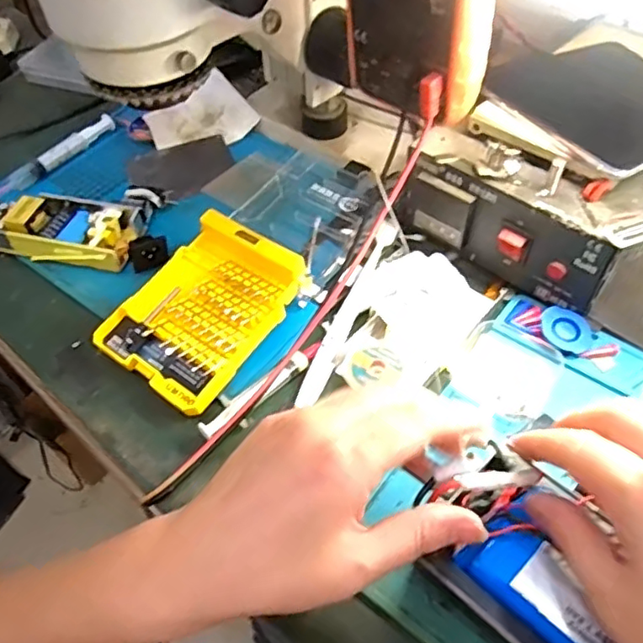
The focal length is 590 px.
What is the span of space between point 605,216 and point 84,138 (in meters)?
0.483

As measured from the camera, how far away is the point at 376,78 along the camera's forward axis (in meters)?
0.387

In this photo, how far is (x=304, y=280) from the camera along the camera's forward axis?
44.0 centimetres

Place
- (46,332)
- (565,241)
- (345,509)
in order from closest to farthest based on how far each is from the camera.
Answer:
(345,509)
(565,241)
(46,332)

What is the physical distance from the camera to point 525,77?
620 millimetres

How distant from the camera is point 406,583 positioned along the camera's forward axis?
330 mm

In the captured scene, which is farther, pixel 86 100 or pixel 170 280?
pixel 86 100

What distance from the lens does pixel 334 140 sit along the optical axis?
563mm

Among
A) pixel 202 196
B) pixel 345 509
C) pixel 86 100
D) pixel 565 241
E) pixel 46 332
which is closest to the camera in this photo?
pixel 345 509

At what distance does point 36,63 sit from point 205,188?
0.308 meters

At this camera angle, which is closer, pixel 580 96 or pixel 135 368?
pixel 135 368

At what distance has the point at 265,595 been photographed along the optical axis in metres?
0.236

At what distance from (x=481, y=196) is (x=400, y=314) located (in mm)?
101

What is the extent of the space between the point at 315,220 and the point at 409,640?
0.326 m

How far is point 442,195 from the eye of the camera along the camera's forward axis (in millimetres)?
450

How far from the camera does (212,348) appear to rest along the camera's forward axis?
1.364 feet

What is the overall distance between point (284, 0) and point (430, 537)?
1.203 feet

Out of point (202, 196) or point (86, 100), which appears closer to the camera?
point (202, 196)

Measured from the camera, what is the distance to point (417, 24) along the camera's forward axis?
1.113ft

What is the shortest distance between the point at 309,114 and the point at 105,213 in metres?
0.204

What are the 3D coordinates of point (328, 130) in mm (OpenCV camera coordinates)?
(6, -178, 555)

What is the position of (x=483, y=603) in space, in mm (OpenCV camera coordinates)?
(78, 135, 286)

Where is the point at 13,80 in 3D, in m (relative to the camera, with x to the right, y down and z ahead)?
(-0.347, -0.272, 0.666)
